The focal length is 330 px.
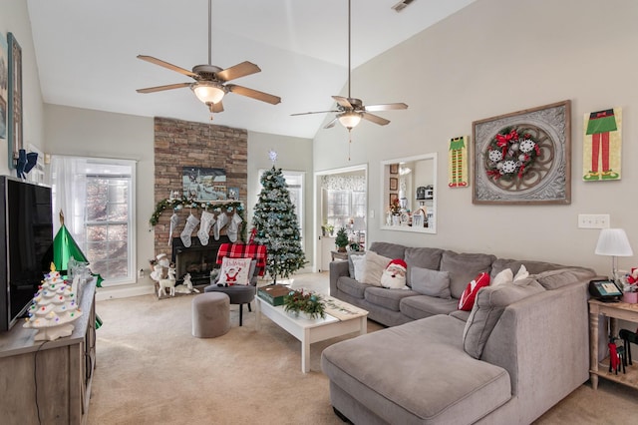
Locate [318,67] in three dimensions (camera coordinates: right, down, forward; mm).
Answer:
(-8, -2393, 5488)

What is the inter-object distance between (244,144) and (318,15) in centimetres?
281

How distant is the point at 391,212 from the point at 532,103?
2.36m

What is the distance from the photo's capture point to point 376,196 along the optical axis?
532 cm

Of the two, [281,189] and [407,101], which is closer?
[407,101]

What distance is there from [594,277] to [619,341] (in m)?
0.73

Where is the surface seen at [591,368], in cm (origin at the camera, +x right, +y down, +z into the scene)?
(213, 122, 260)

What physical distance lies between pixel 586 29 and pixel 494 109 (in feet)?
3.20

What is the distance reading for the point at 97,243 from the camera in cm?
511

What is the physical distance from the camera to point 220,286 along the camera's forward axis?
167 inches

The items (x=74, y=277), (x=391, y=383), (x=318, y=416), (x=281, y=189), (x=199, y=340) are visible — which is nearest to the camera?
(x=391, y=383)

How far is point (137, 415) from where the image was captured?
7.55 ft

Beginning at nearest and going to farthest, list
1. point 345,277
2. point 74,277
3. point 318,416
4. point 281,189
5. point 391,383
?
point 391,383
point 318,416
point 74,277
point 345,277
point 281,189

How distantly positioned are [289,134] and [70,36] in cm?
365

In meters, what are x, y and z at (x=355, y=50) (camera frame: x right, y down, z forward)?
(0.55, -2.44, 5.02)

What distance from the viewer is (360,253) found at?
4.86 meters

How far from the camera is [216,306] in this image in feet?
11.8

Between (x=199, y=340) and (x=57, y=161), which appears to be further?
(x=57, y=161)

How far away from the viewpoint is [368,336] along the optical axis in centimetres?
237

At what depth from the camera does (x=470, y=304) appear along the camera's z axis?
301 cm

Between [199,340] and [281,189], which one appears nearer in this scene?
[199,340]

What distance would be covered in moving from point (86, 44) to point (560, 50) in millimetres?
5307

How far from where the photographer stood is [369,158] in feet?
17.8
